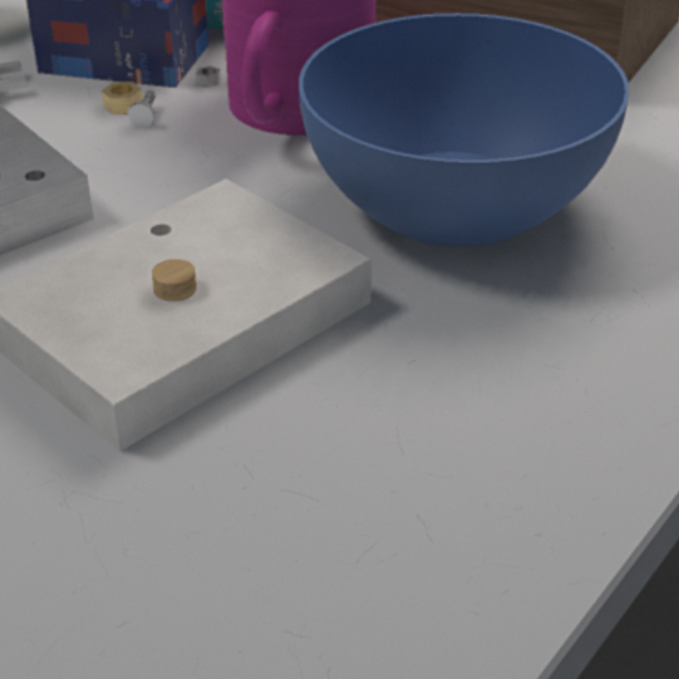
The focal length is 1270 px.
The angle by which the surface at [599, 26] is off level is 90°.
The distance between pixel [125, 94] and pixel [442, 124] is 17.5cm.
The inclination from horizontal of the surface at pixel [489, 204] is 72°.
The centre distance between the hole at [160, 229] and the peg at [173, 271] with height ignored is 4.6cm.
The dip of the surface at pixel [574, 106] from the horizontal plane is 65°.
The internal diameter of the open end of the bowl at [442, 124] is 14.4cm.
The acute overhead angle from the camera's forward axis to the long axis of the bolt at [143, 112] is 6°.
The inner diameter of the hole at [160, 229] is 1.0cm.
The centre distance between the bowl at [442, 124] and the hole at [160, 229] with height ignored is 14.7cm.
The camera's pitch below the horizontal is 38°.
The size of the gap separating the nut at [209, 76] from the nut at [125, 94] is 3.7cm.
